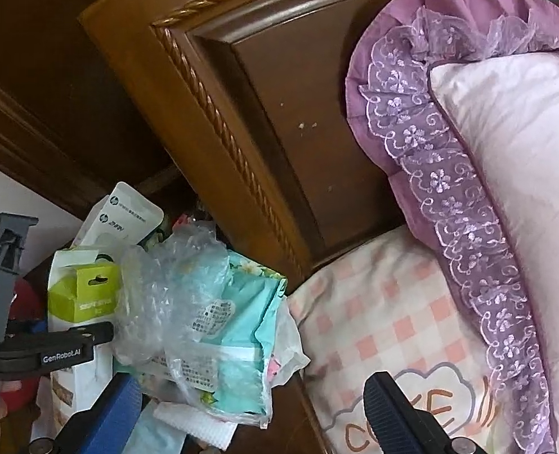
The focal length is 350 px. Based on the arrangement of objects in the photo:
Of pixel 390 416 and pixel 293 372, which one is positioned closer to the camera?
pixel 390 416

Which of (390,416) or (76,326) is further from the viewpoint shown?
(76,326)

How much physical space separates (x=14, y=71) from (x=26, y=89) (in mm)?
23

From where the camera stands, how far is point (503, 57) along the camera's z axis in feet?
0.721

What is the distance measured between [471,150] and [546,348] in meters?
0.167

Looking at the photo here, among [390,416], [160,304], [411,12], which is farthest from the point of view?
[160,304]

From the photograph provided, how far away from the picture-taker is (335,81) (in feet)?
0.765

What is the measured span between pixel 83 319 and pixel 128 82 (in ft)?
0.549

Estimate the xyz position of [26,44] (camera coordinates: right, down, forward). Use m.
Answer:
(-0.198, -0.161, 0.200)

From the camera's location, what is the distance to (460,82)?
0.744ft

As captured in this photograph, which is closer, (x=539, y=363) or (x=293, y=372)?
(x=539, y=363)

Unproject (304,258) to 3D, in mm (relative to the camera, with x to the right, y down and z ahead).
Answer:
(24, 30, 335)

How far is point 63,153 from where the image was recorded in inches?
12.16

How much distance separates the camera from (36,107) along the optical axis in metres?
0.252

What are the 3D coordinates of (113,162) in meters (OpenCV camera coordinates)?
(-0.185, -0.079, 0.362)

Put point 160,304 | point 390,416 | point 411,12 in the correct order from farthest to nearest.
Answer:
point 160,304
point 411,12
point 390,416

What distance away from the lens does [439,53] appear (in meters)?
0.221

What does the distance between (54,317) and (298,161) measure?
0.217 meters

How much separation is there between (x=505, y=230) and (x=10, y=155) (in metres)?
0.440

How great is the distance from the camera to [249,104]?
0.229 m

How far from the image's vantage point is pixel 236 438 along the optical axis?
0.297 metres

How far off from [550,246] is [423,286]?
115mm

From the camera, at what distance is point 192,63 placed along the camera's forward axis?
0.653ft
